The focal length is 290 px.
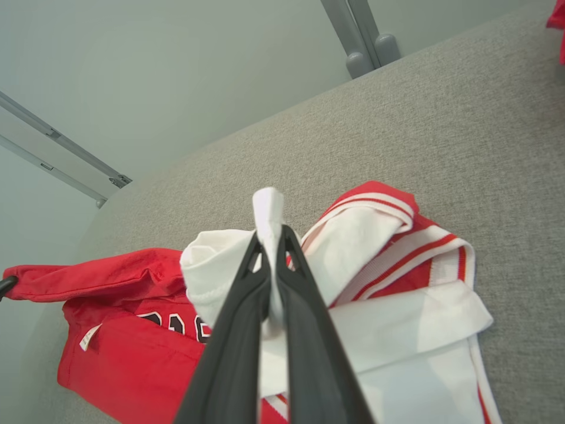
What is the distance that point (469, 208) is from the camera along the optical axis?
0.574 feet

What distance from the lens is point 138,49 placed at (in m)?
0.626

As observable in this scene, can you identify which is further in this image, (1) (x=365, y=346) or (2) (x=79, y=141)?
(2) (x=79, y=141)

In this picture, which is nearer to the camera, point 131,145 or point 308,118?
point 308,118

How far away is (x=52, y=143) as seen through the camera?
3.000 ft

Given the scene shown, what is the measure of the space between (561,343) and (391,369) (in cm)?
7.2

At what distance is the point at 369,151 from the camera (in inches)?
9.47

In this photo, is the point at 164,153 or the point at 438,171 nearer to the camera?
the point at 438,171

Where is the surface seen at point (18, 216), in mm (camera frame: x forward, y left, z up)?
(793, 782, -13)

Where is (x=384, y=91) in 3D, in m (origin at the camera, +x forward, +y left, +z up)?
(0.272, -0.094, 0.111)

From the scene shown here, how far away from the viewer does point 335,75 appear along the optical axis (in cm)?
62.0

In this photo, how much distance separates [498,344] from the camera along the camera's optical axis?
138 mm

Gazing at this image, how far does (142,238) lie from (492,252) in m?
0.401

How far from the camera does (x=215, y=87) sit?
68.2cm

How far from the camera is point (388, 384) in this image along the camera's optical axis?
0.140 m

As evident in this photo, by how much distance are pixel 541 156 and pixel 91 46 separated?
82.7 cm

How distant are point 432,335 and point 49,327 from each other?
2.013 ft

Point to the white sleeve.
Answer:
(265, 207)
